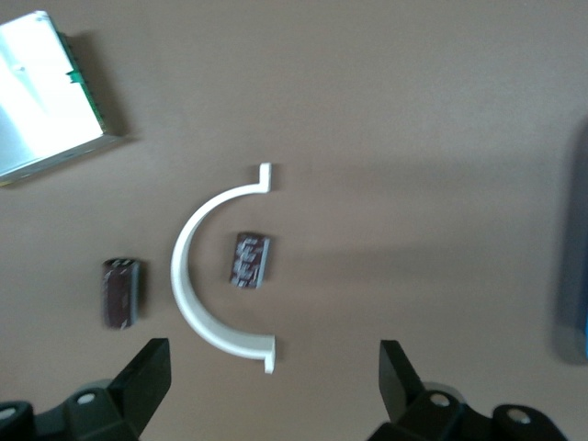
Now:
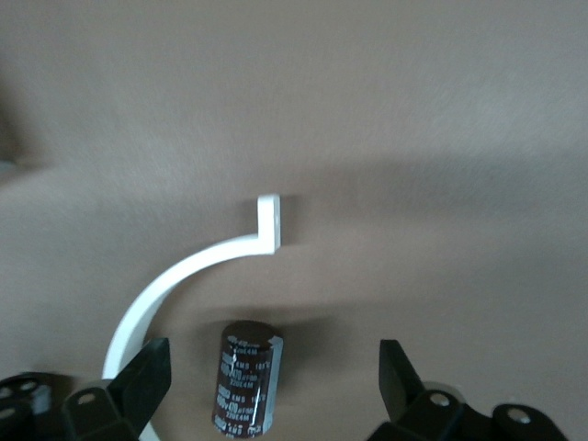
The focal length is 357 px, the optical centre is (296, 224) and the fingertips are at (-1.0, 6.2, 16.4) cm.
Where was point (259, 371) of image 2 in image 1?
[257, 252]
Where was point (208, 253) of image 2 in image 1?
[232, 191]
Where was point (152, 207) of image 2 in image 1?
[198, 166]
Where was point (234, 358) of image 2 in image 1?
[244, 246]
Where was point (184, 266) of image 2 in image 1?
[219, 197]
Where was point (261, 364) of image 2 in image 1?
[258, 248]
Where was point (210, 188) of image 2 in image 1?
[233, 158]
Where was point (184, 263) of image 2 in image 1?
[219, 196]
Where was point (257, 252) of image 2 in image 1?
[258, 191]
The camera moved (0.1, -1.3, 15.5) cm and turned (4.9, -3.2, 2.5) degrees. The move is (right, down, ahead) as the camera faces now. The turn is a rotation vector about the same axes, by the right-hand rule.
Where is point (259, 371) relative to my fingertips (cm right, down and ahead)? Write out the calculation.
In image 1: (257, 252)
Lens distortion: small
Without the rotation = (257, 252) rotated by (-4.9, 3.2, -2.5) degrees = (279, 284)
Disparity in y = 284 − 371 = -87 px
Pixels from centre = 284 − 224 = 60 px
Depth = (focal length × move down − pixels from centre × move ahead) / disparity = (357 × (-1.3) − 60 × 15.5) / (-87) = (-464.1 − 930) / (-87) = -1394.1 / (-87) = 16.0 cm
Right of the camera = (x − centre x) × depth / focal length = (259 − 296) × 16.0 / 357 = -1.7 cm
Down from the camera = (y − centre y) × depth / focal length = (371 − 224) × 16.0 / 357 = 6.6 cm
From the fingertips = (right, down, depth) − fingertips = (-1.7, 6.6, 16.0) − (-1.0, 6.2, 16.4) = (-0.7, 0.4, -0.4) cm
Is that point where the fingertips would close? yes
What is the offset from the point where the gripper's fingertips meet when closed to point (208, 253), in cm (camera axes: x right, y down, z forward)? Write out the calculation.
In image 1: (232, 191)
Lens distortion: small
Without the rotation = (232, 191) rotated by (-4.9, 3.2, -2.5) degrees = (252, 224)
Disparity in x = 252 − 208 = 44 px
Pixels from centre = 252 − 296 = -44 px
Depth = (focal length × move right − pixels from centre × move ahead) / disparity = (357 × 0.1 − (-44) × 15.5) / 44 = (35.7 − (-682)) / 44 = 717.7 / 44 = 16.3 cm
Right of the camera = (x − centre x) × depth / focal length = (208 − 296) × 16.3 / 357 = -4.0 cm
Down from the camera = (y − centre y) × depth / focal length = (253 − 224) × 16.3 / 357 = 1.3 cm
From the fingertips = (right, down, depth) − fingertips = (-4.0, 1.3, 16.3) − (-1.0, 6.2, 16.4) = (-3.0, -4.9, -0.1) cm
Is that point where the fingertips would close? no
